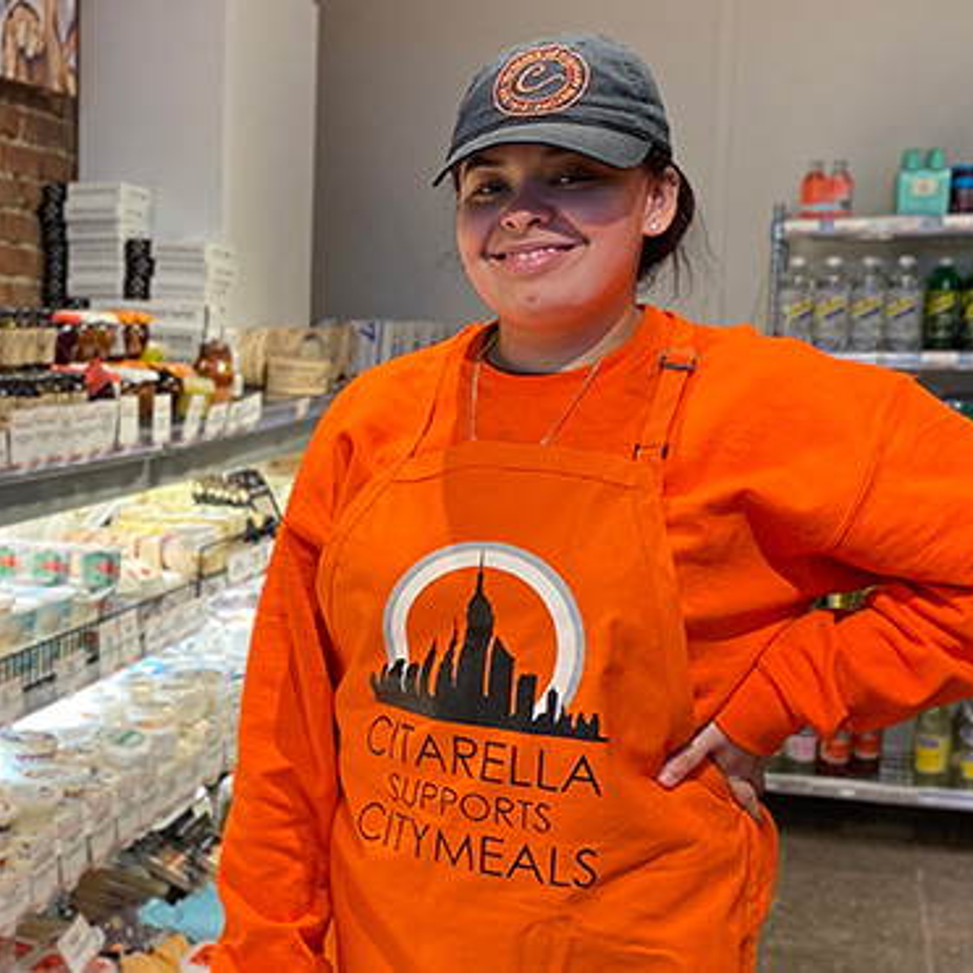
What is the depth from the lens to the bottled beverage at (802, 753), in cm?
459.0
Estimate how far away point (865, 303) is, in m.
4.449
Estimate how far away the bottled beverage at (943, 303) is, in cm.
441.4
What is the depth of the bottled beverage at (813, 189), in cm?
442.2
